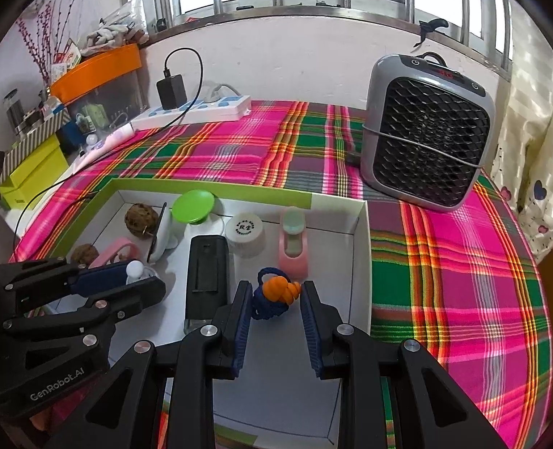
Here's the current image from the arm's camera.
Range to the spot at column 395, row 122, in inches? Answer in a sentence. In this image, the depth of the spot at column 395, row 122 is roughly 5.5 in.
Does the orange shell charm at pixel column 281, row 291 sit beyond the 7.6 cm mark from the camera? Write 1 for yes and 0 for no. 1
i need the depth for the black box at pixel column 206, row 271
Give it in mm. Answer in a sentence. In camera coordinates, the black box at pixel column 206, row 271 has a depth of 125 mm.
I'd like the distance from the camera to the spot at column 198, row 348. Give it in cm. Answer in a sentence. The spot at column 198, row 348 appears at a camera distance of 6.6 cm.
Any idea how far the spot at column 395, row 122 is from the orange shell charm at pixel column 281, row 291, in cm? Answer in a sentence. The Euclidean distance from the spot at column 395, row 122 to the orange shell charm at pixel column 281, row 291 measures 14.7 cm.
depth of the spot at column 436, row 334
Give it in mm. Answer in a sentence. The range from the camera to the spot at column 436, row 334 is 105 mm.
